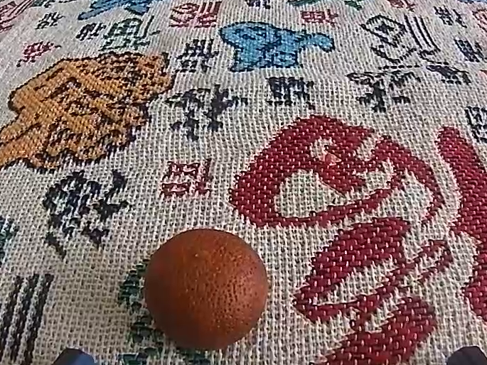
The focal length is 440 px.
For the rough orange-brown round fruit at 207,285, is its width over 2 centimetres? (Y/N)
Y

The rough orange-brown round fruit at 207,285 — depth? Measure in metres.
0.106 metres

